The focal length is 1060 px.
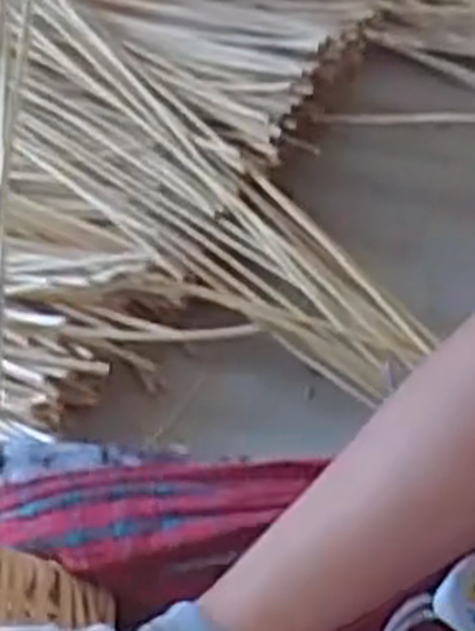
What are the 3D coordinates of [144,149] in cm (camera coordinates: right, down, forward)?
(-9.5, -16.8, 110.5)

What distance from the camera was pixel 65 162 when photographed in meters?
1.097

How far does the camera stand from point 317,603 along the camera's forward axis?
0.468 m

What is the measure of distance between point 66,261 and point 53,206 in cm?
9.5

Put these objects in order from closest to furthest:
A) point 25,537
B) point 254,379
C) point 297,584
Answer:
1. point 297,584
2. point 25,537
3. point 254,379

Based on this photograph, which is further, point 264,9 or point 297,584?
point 264,9

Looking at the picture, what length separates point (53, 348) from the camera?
1007 mm

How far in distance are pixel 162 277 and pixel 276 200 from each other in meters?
0.140

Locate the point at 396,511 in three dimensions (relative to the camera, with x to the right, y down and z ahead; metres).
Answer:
(0.072, 0.089, 0.473)

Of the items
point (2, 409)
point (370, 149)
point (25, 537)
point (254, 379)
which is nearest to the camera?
point (25, 537)

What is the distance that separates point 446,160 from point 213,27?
0.296 m

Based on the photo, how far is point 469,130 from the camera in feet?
3.927

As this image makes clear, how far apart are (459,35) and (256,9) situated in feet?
0.772

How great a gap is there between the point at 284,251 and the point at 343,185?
183mm

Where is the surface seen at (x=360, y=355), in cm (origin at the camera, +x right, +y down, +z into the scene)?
(11.4, 3.7, 98.9)

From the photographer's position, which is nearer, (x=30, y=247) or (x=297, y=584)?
(x=297, y=584)

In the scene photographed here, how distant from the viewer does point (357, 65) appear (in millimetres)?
1223

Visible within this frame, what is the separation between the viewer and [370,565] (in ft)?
1.550

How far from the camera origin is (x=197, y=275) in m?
1.043

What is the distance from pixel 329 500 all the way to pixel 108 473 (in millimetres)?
148

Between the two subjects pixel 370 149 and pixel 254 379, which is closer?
pixel 254 379

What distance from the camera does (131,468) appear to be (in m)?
0.577

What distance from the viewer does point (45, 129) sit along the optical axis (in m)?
1.118
